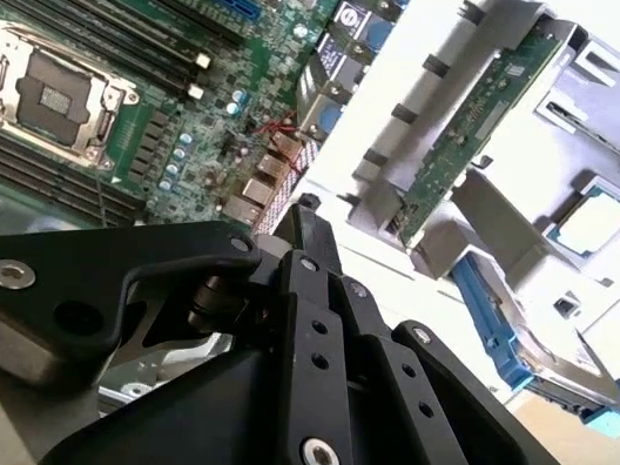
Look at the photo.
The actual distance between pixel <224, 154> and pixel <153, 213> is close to 8 cm.
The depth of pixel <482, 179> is 36 cm.
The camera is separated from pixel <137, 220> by 35 cm.
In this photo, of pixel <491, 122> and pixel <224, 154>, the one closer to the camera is pixel <491, 122>.
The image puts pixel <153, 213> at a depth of 36 cm.
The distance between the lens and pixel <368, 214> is 39 cm.
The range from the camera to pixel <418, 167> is 37 cm.
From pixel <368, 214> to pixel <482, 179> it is 9 cm.
